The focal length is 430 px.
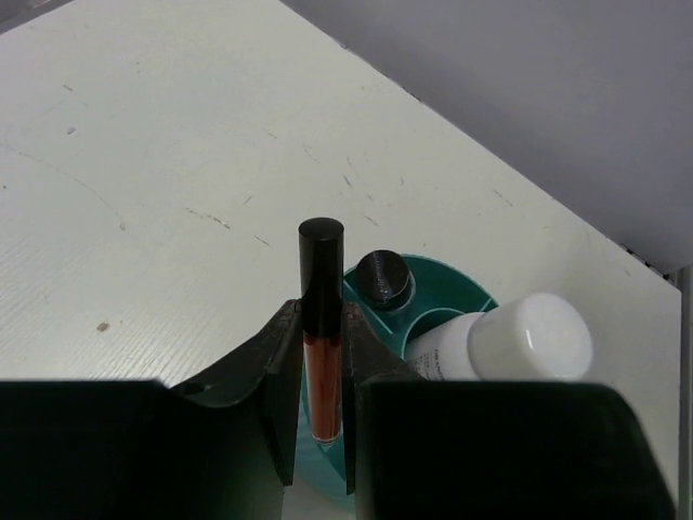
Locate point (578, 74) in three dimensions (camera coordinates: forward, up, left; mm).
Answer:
(438, 198, -251)

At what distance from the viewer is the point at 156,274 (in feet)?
0.974

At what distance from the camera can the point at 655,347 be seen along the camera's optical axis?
17.78 inches

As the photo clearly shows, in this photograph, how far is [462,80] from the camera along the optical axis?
0.494 metres

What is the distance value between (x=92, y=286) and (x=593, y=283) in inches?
18.76

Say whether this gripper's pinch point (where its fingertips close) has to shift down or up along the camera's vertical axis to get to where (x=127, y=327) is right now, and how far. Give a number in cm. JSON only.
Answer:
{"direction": "down", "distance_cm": 2.5}

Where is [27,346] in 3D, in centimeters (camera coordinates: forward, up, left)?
(25.2, -4.9, 18.6)

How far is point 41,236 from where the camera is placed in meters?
0.280

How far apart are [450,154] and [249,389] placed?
17.28 inches

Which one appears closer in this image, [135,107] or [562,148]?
[135,107]

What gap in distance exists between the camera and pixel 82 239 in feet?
0.948

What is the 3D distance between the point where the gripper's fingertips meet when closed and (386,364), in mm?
62

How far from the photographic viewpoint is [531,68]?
453 mm

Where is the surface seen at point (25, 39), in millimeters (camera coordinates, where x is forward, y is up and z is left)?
(338, 180, 251)

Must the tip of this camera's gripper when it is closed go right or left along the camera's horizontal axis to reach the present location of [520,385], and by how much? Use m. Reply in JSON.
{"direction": "right", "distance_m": 0.020}

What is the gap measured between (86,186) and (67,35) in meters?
0.152

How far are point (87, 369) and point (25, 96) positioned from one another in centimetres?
21.6

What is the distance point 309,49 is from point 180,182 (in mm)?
227

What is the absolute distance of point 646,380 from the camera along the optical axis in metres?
0.426

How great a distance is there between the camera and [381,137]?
0.437 m

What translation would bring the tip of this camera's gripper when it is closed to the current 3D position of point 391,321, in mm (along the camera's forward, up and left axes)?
(89, -15, -35)

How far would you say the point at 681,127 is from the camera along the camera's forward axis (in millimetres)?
435

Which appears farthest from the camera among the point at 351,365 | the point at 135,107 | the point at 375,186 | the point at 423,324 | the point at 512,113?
the point at 512,113

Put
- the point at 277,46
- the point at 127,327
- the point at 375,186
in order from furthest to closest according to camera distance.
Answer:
1. the point at 277,46
2. the point at 375,186
3. the point at 127,327

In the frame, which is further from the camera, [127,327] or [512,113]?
[512,113]

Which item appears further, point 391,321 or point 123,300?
point 123,300

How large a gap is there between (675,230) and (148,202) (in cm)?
59.1
